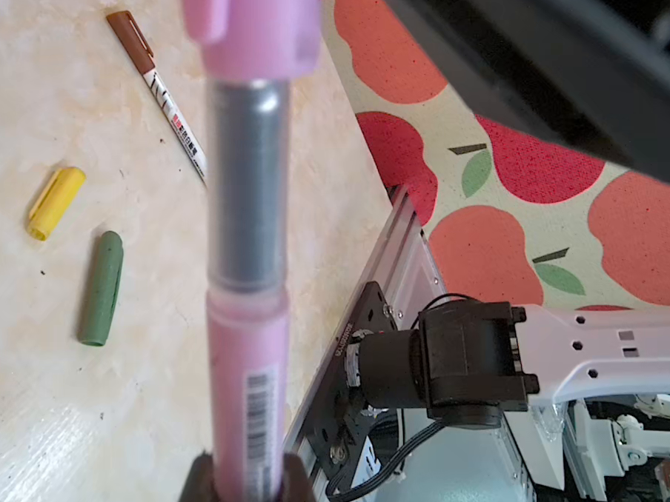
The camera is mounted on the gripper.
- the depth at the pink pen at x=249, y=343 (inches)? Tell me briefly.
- The camera is separated from the pink pen at x=249, y=343 by 2.7 inches.
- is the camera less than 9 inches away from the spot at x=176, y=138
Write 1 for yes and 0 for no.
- 0
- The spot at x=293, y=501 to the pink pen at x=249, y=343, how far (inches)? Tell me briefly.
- The estimated distance from the pink pen at x=249, y=343 to the spot at x=293, y=501 is 1.1 inches.
